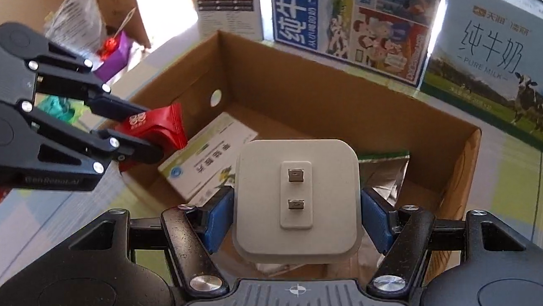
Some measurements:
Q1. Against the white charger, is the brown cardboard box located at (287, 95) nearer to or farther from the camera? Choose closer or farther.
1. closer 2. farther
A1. 2

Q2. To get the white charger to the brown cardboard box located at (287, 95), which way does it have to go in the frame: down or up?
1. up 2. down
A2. 1

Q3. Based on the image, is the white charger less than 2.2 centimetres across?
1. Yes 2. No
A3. 2

